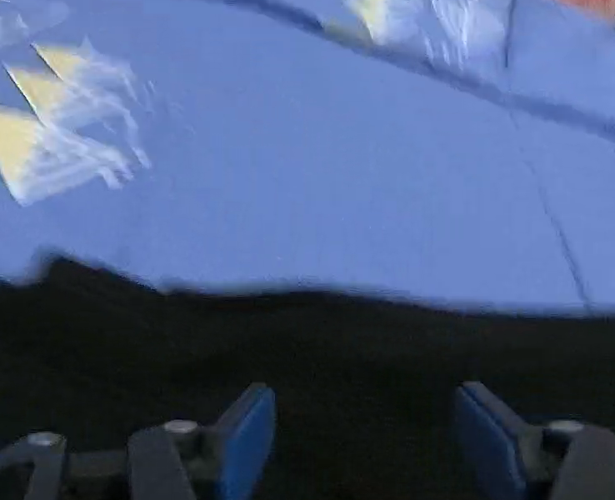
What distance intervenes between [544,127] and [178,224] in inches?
13.55

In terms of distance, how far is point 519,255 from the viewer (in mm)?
355

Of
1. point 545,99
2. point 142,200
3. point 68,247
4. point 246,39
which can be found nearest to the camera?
point 68,247

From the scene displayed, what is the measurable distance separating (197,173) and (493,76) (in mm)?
313

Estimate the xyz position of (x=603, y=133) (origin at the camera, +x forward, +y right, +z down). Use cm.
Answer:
(51.7, 26.9, -10.8)

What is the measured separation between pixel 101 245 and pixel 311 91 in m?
0.205

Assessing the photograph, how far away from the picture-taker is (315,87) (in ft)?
1.364

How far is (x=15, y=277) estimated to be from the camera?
9.14 inches

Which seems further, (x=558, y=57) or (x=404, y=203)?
(x=558, y=57)

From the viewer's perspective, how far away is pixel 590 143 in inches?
19.52

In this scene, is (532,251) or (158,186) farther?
(532,251)

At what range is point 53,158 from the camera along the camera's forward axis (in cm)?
28.4

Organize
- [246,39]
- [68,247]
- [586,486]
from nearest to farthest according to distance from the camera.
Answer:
[586,486] → [68,247] → [246,39]

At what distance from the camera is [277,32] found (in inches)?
17.88

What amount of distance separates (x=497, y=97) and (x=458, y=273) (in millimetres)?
241

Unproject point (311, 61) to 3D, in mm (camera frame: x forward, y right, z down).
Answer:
(439, 1, -137)

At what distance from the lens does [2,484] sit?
7.9 cm

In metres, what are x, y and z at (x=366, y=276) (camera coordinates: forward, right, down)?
(0.303, 0.029, 0.013)

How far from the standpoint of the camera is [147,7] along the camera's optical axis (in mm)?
421

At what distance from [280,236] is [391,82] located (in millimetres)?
209

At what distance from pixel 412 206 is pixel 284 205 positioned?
0.268ft

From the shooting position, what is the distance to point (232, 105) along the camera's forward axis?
368 millimetres
